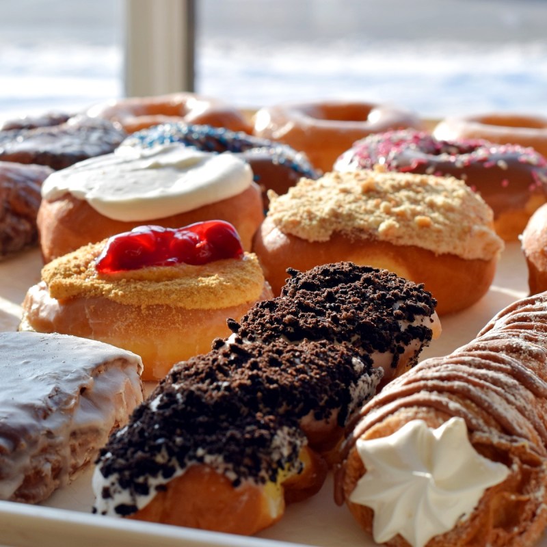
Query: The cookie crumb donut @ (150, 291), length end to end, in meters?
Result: Somewhere around 0.085 meters.
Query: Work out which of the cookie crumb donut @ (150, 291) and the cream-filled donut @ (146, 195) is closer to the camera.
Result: That's the cookie crumb donut.
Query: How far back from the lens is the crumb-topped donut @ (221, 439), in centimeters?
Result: Roughly 34.4 centimeters from the viewpoint.
